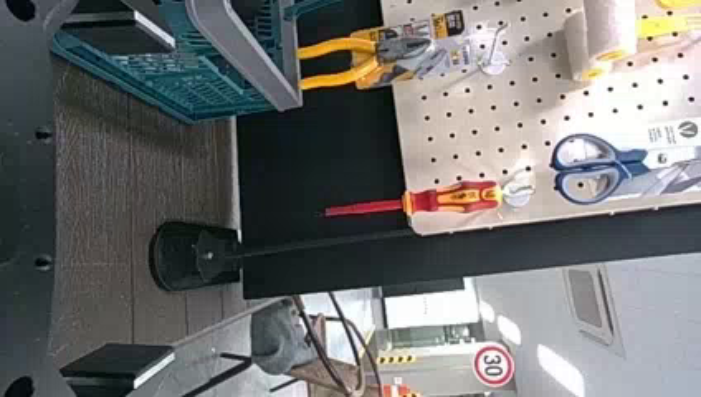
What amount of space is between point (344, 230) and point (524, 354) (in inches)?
168.28

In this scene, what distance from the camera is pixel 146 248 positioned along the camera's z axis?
36.7 centimetres

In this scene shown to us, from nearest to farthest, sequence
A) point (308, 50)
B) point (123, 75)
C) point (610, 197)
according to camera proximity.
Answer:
point (123, 75) → point (610, 197) → point (308, 50)

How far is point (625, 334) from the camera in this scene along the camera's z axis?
2791 millimetres

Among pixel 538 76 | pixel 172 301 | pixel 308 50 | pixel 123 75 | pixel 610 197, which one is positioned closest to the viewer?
pixel 123 75

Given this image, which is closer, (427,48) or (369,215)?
(427,48)

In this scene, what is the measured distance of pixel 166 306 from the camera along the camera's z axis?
15.17 inches

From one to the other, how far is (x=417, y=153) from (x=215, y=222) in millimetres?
297

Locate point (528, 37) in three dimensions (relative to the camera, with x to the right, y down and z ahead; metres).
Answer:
(0.230, -0.214, 0.477)

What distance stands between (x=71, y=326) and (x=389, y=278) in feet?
1.137

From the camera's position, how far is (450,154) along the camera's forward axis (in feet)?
1.551

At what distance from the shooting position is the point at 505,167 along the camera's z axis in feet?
1.511

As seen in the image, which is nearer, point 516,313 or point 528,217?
point 528,217

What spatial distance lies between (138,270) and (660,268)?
130.34 inches

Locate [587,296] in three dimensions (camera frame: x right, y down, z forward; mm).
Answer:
(2101, 909, 3231)

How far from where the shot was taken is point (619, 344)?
9.309 ft

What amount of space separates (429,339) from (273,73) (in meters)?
4.652

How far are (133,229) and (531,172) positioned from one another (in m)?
0.459

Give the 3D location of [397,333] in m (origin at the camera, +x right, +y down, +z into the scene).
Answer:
(0.528, 1.740, 4.564)

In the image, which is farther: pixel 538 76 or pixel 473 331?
pixel 473 331

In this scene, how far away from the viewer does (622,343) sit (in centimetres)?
281.6

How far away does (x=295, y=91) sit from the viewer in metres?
0.442

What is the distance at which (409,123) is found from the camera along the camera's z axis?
486mm
